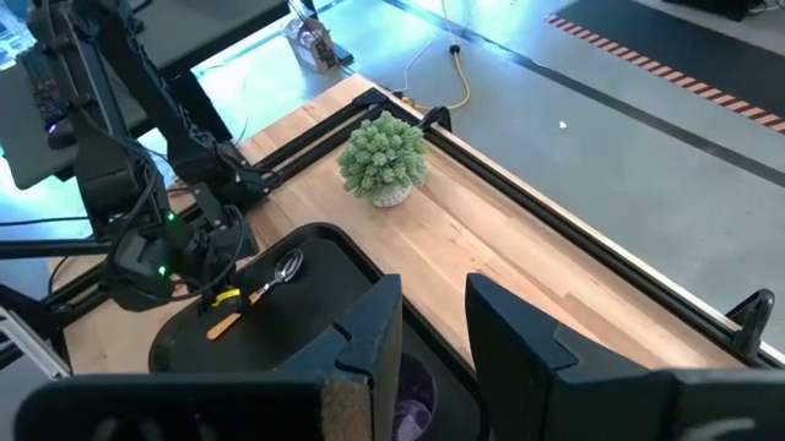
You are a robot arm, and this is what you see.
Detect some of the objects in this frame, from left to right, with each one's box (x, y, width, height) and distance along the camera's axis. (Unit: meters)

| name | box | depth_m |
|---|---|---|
| black tray | [148, 223, 341, 217] | 0.655 |
| spoon with wooden handle | [206, 249, 98, 92] | 0.672 |
| green potted plant | [339, 111, 88, 96] | 0.618 |
| dark purple cup | [392, 353, 45, 88] | 0.528 |

